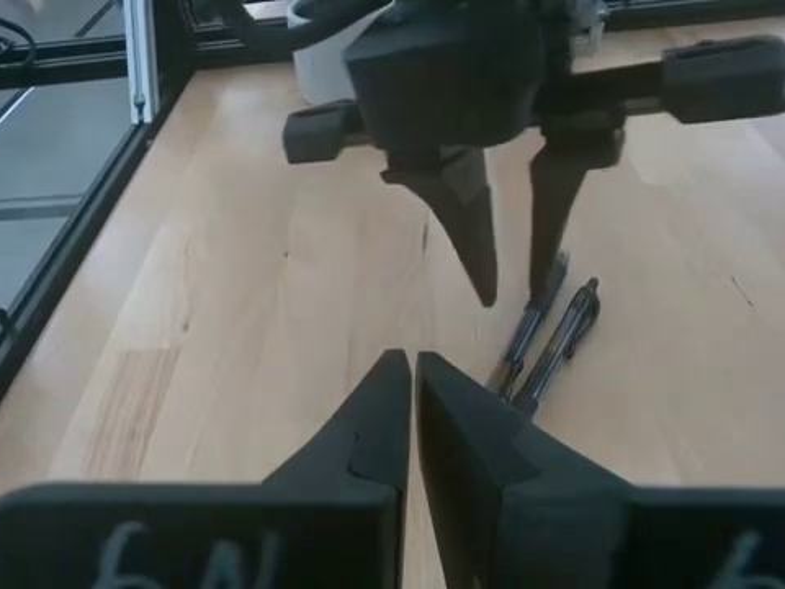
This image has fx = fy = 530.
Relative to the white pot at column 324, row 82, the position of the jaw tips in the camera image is lower.
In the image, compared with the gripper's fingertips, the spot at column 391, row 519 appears lower.
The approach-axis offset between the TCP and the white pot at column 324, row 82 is 0.397 meters.
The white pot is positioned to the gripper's left.
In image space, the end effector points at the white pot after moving up.
